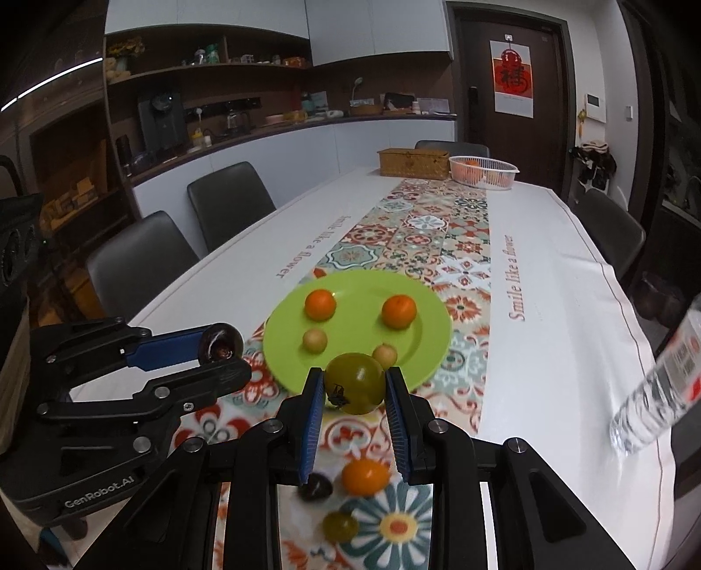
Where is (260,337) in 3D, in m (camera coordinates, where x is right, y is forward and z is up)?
(-0.122, 0.336, -0.046)

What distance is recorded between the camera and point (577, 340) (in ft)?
0.866

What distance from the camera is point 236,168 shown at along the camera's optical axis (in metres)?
1.018

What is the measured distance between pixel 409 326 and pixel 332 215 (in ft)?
1.431

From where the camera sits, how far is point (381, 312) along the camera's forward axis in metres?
0.319

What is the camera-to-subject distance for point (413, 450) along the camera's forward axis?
0.224ft

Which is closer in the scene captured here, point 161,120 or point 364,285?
point 364,285

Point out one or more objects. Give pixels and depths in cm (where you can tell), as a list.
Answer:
- clear ribbed plastic bottle [657, 395]
- smooth olive-green round fruit [356, 384]: 10.5 cm

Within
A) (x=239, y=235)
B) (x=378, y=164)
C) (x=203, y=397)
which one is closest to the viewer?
(x=203, y=397)

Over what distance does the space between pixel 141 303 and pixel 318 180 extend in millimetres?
1388

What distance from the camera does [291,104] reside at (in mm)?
1781

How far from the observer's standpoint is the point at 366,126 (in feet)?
5.396

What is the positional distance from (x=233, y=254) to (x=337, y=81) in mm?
2059

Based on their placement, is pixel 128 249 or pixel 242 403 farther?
pixel 128 249

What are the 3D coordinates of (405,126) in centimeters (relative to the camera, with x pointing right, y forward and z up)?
(34.6, 155.7, 120.7)

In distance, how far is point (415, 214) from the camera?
0.609m

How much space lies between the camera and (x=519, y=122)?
149.1cm

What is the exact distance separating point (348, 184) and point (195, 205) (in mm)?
605
